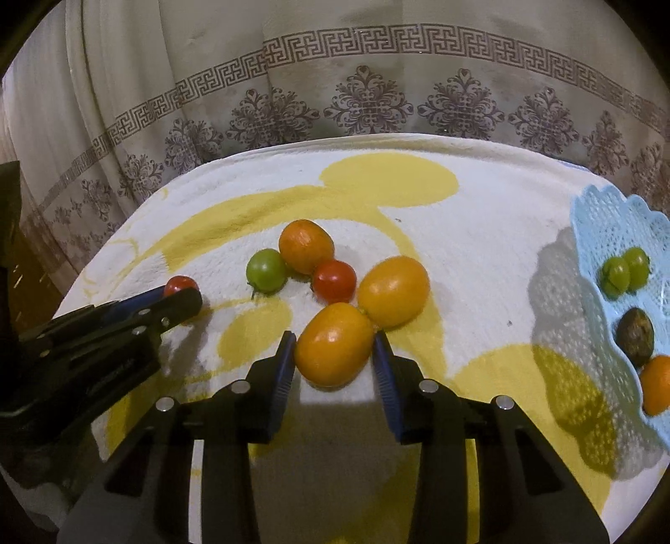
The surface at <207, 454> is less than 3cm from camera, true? No.
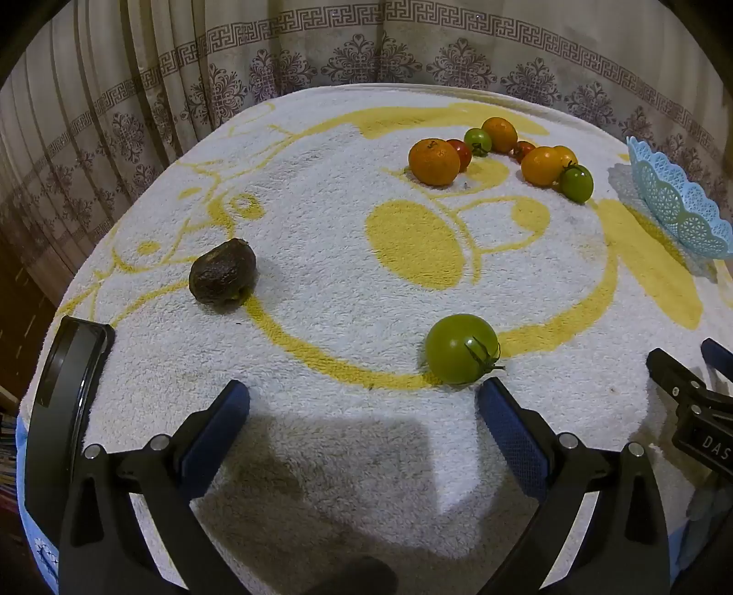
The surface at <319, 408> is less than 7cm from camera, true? No.
